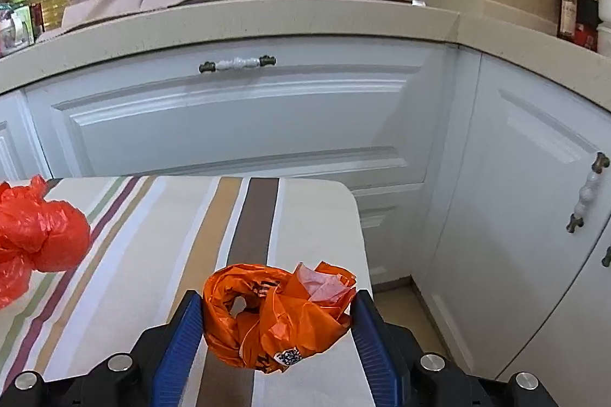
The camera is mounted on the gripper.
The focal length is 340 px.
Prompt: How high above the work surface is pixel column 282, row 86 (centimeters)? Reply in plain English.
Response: Pixel column 282, row 86 is 3.2 cm above the work surface.

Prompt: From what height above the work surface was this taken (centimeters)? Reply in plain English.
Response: The camera is 17.2 cm above the work surface.

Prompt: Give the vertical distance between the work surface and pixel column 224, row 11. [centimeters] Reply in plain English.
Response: Measured up from the work surface, pixel column 224, row 11 is at 16.5 cm.

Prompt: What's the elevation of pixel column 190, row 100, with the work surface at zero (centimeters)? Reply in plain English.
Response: Relative to the work surface, the height of pixel column 190, row 100 is 2.5 cm.

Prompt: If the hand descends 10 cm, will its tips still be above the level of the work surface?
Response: No

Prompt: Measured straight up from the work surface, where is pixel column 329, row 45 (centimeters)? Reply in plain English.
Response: Relative to the work surface, the height of pixel column 329, row 45 is 10.1 cm.

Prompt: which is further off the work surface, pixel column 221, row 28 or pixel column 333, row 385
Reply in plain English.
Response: The one that's higher is pixel column 221, row 28.

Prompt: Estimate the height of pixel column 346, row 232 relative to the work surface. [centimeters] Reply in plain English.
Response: Measured up from the work surface, pixel column 346, row 232 is at 0.0 cm.

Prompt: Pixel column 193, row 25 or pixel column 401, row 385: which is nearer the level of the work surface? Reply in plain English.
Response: The one that's lower is pixel column 401, row 385.

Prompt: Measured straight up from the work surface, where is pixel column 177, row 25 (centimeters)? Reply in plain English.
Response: Pixel column 177, row 25 is 15.3 cm above the work surface.

